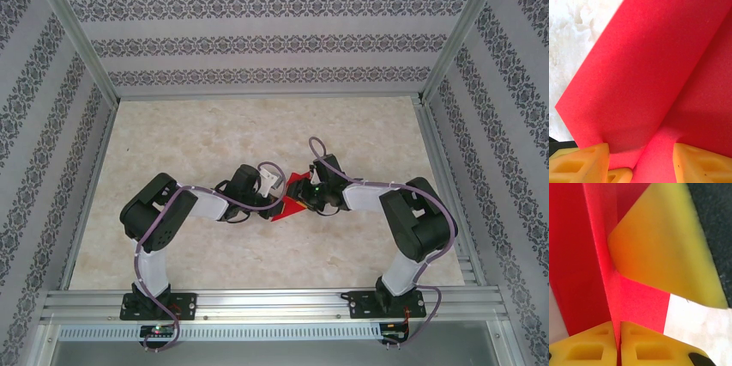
The red paper located at (558, 232): offset from the fingertips, in the hand frame? Answer in a sentence. -> Expressed in the hand's own frame, the displacement to the red paper located at (558, 232) is 1.1 inches to the left, 1.5 inches up and 0.9 inches forward.
